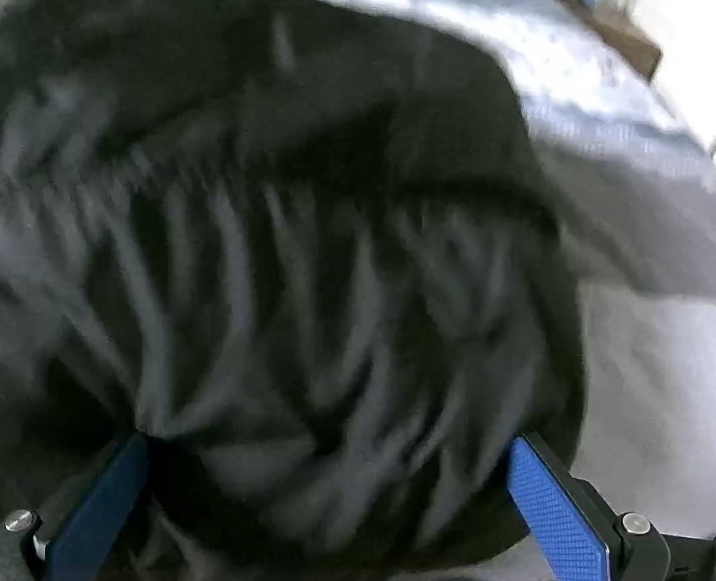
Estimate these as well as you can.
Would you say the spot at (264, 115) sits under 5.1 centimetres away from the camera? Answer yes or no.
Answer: no
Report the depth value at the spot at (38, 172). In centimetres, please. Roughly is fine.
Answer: 10 centimetres
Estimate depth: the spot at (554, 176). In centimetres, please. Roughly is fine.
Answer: 29 centimetres
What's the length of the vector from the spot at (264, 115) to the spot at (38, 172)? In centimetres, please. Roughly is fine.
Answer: 7 centimetres
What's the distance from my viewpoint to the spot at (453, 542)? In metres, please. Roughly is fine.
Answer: 0.10 metres
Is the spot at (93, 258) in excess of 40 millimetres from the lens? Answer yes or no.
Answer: yes
